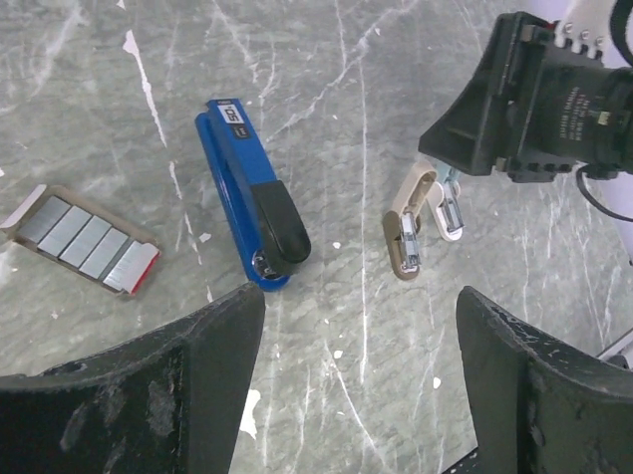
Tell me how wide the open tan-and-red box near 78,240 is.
That'd be about 4.6 cm.
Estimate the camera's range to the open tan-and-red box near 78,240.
Depth: 27.7 cm.
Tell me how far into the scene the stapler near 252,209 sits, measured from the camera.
It's roughly 30.3 cm from the lens.
